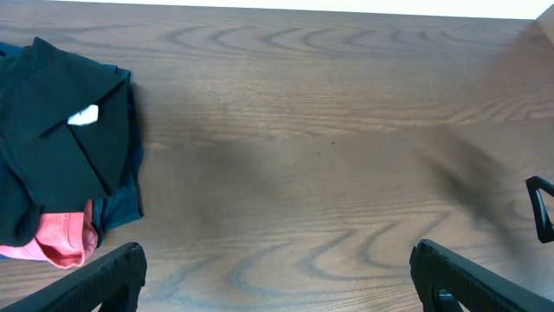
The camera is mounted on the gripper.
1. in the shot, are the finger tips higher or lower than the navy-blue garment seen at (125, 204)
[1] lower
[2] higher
1
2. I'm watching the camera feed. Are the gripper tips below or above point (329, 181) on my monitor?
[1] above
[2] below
2
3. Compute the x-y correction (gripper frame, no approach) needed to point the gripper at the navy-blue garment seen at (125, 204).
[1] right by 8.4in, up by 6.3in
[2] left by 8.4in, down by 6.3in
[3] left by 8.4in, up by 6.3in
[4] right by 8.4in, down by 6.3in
2
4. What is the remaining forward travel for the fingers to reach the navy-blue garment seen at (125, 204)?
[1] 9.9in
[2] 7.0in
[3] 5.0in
1
